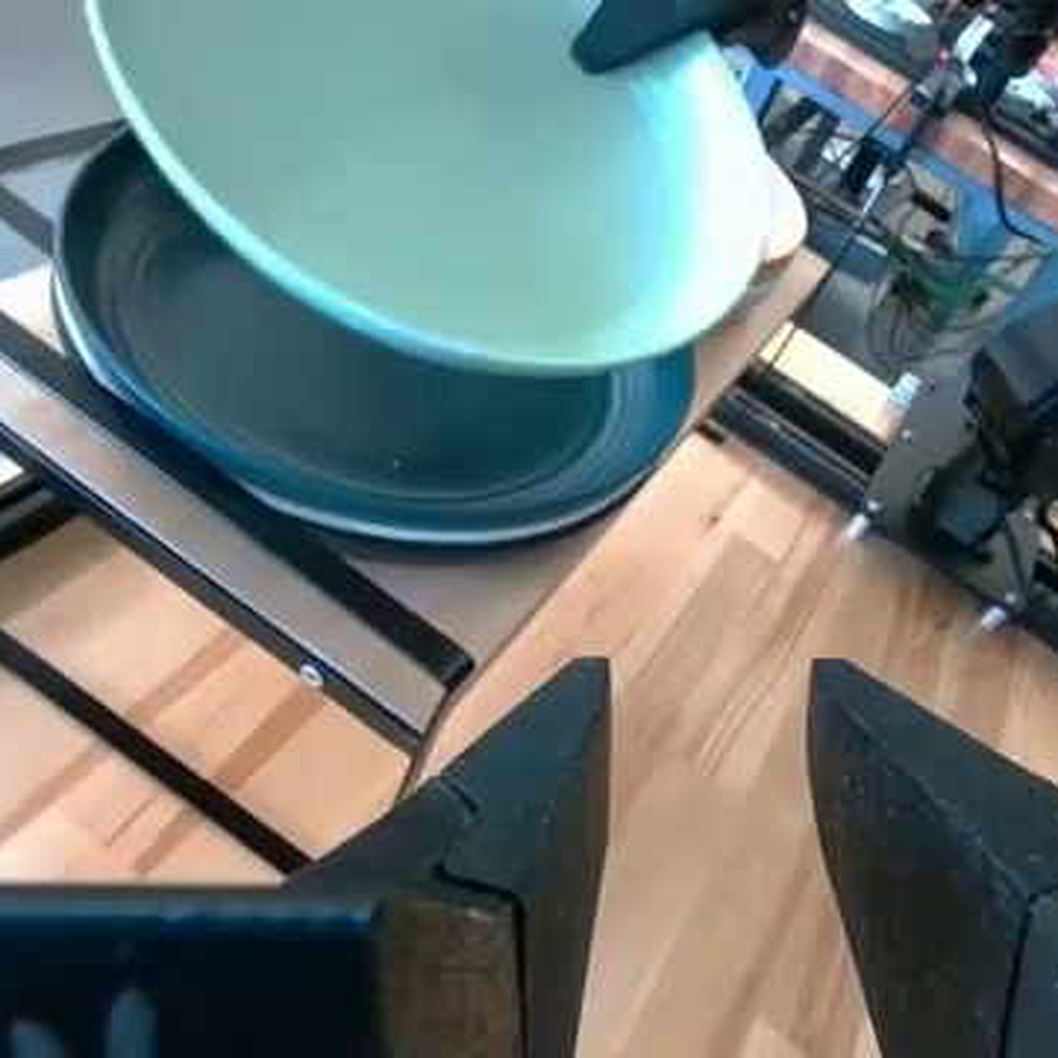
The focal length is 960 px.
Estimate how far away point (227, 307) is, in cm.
29.5
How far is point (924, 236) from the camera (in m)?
2.651
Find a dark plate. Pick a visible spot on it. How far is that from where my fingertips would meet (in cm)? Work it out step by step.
Where the fingertips would meet: pixel (723, 702), depth ≈ 11.0 cm
Dark plate: pixel (398, 445), depth ≈ 28.7 cm
Forward = object depth - fingertip depth = 28.7 - 11.0 = 17.7 cm
Right of the fingertips ≈ -8.1 cm
Down from the fingertips ≈ -4.6 cm
Total distance = sqrt(forward^2 + right^2 + down^2) = sqrt(17.7^2 + (-8.1)^2 + (-4.6)^2) = 20.0 cm
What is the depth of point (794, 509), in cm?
63.7
